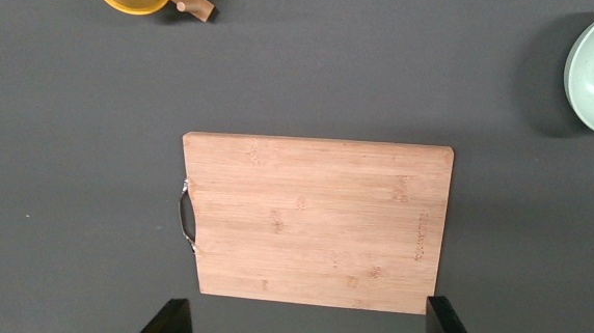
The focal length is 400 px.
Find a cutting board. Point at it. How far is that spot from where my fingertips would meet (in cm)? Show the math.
Where the fingertips would meet: at (310, 323), depth ≈ 16.4 cm
Cutting board: at (317, 221), depth ≈ 52.1 cm
Forward = object depth - fingertip depth = 52.1 - 16.4 = 35.7 cm
Right of the fingertips ≈ -1.3 cm
Down from the fingertips ≈ 0.2 cm
Total distance = √(forward² + right² + down²) = √(35.7² + (-1.3)² + 0.2²) = 35.7 cm
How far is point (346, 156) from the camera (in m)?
0.49
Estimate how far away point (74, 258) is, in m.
0.60
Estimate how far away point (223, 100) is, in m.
0.49
